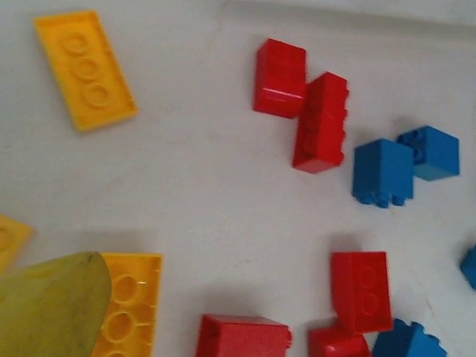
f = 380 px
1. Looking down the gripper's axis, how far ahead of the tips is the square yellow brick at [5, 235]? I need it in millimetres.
The square yellow brick at [5, 235]: 45 millimetres.
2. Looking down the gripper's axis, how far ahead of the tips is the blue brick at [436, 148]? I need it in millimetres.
The blue brick at [436, 148]: 192 millimetres.
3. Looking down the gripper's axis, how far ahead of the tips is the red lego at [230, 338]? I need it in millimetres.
The red lego at [230, 338]: 53 millimetres.
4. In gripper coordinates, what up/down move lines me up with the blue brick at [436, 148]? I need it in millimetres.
The TCP, moving up or down in gripper coordinates to center on the blue brick at [436, 148], needs to go 71 millimetres down.
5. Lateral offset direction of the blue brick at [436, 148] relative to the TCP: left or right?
I'd say right.
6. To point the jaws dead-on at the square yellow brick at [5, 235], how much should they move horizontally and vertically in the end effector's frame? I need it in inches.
It's 4.5 inches to the left and 1.2 inches down in the gripper's frame.
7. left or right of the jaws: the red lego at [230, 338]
Going by the photo, left.
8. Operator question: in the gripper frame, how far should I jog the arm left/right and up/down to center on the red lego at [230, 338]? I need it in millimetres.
The sideways and vertical offset from the gripper's axis to the red lego at [230, 338] is 32 millimetres to the left and 101 millimetres down.
